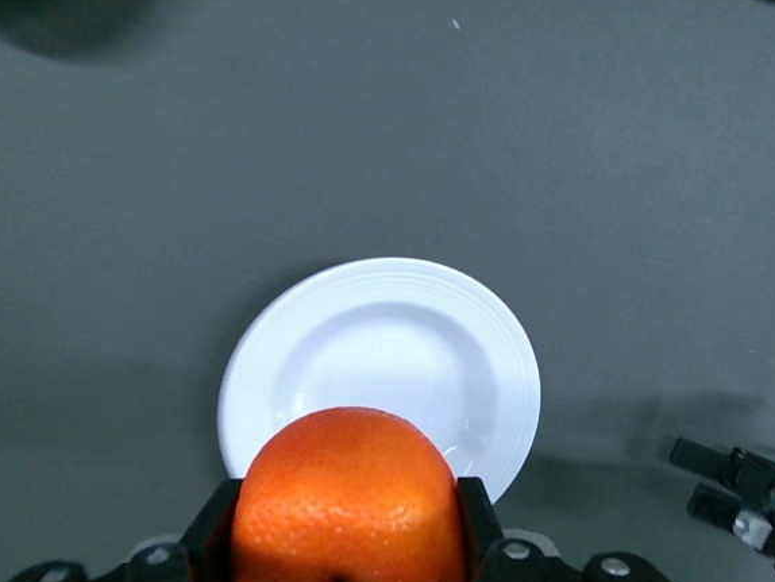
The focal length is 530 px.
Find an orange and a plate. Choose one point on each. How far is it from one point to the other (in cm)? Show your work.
Orange: pixel (347, 536), depth ~ 12.7 cm
Plate: pixel (404, 336), depth ~ 37.2 cm
Gap across the image ~ 4.9 cm
Depth gap = 37.2 - 12.7 = 24.5 cm
Total distance = sqrt(gap across the image**2 + depth gap**2) = sqrt(4.9**2 + 24.5**2) = 25.0 cm
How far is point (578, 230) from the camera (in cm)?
38.1
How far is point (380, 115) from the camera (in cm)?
33.8
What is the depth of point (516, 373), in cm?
37.3
